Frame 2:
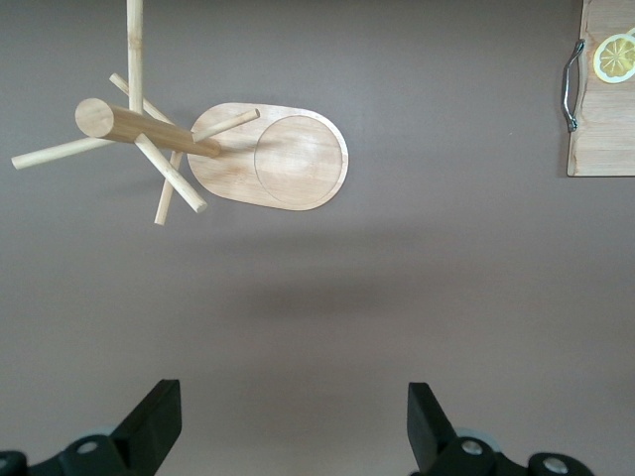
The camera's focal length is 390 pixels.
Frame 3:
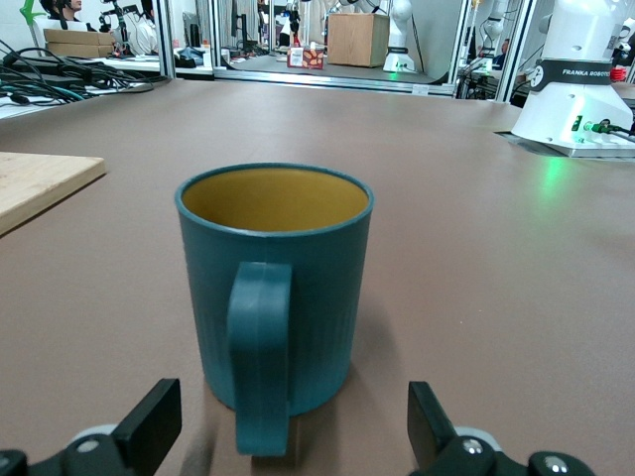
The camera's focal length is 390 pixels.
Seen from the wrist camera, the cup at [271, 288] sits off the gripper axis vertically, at 5.1 cm up.
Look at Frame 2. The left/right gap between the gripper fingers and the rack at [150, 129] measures 12.2 cm to the left.
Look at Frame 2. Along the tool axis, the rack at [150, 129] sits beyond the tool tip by 14.5 cm.
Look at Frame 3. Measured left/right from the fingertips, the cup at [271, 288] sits 0.5 cm to the left.
